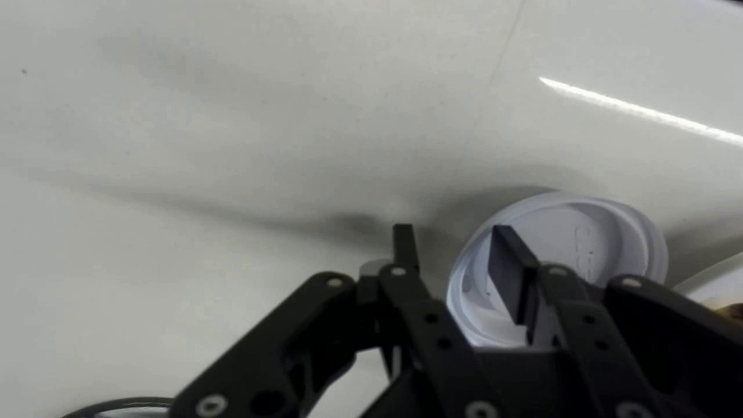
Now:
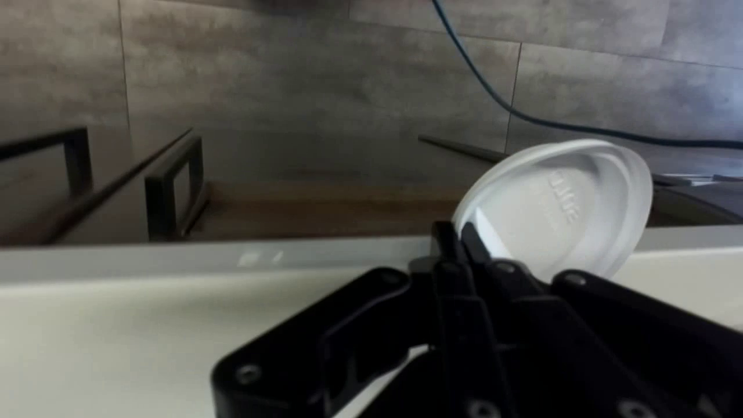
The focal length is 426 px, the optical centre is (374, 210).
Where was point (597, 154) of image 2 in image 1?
moved
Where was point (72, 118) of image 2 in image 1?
out of view
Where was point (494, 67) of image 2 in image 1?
out of view
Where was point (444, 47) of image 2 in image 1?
out of view
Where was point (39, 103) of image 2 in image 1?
out of view
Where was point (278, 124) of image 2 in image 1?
out of view
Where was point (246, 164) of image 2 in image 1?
out of view
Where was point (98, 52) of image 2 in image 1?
out of view
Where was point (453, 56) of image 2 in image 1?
out of view
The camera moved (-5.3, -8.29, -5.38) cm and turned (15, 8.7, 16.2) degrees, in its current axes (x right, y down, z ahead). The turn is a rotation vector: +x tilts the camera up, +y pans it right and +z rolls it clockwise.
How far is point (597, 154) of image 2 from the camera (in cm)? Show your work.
Match in image 1: it moved, so can't triangulate
Estimated depth: about 17.3 cm
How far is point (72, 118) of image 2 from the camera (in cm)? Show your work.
Match in image 1: out of view, so can't triangulate
Estimated depth: about 87.3 cm
